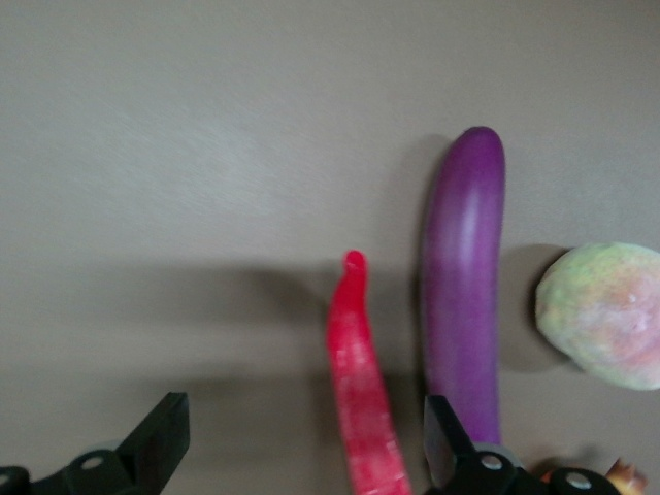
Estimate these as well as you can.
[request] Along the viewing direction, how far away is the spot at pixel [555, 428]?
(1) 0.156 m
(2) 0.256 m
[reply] (2)
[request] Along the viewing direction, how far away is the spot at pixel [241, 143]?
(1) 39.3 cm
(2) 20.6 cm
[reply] (2)
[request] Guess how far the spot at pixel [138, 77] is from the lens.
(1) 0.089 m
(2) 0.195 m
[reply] (2)
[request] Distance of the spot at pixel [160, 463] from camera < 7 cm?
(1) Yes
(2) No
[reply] (2)
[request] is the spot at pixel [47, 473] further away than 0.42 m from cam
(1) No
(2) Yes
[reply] (1)
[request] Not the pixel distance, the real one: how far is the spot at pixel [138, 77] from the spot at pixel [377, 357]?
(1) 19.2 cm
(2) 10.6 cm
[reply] (1)
